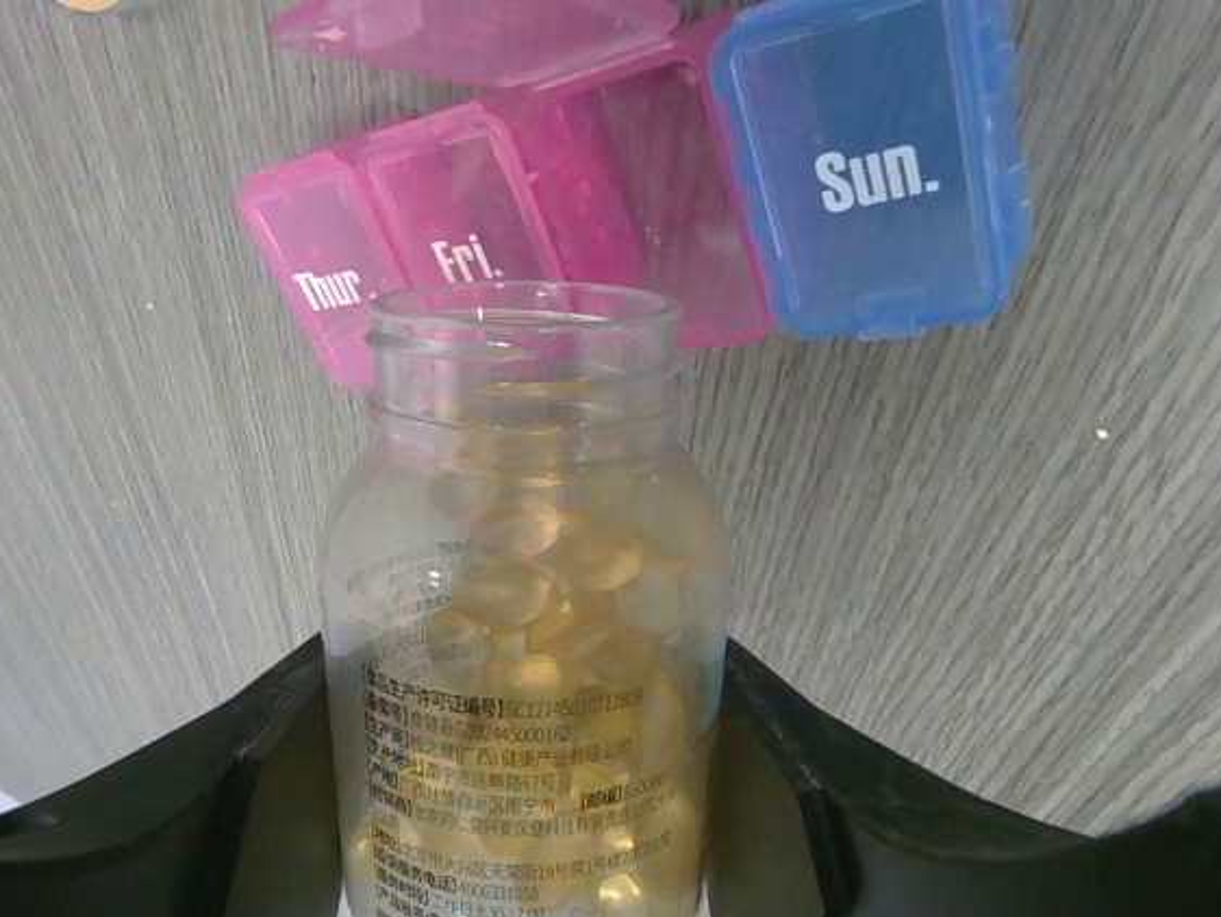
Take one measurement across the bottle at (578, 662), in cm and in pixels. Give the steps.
True span ≈ 4.5 cm
Opposite edges: (329, 662), (720, 662)
Span in pixels = 720 - 329 = 391 px
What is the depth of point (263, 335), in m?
0.21
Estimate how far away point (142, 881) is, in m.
0.06
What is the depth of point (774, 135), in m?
0.11
